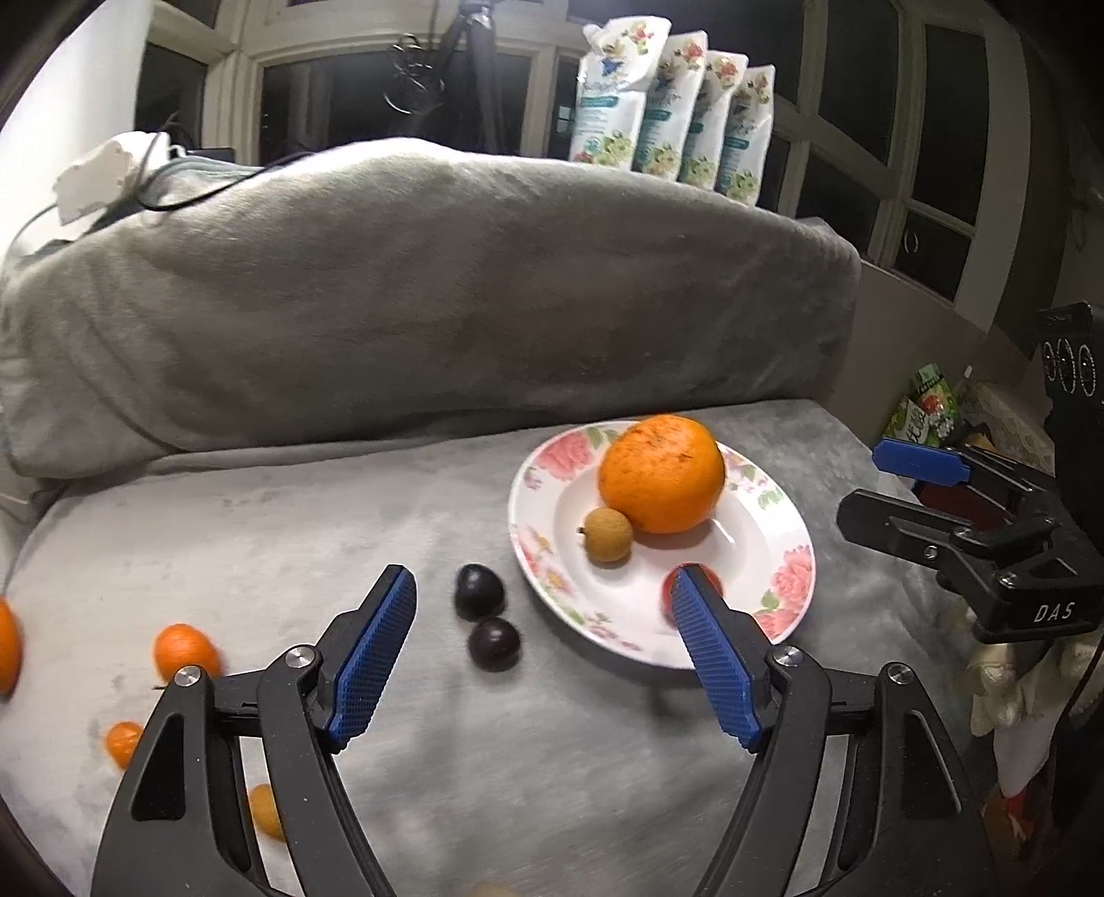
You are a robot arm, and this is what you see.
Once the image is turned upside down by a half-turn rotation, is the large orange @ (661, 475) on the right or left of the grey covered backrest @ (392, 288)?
Left.

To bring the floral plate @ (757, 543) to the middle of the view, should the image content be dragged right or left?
Left.

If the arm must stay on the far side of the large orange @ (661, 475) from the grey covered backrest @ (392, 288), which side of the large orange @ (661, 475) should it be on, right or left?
Right.

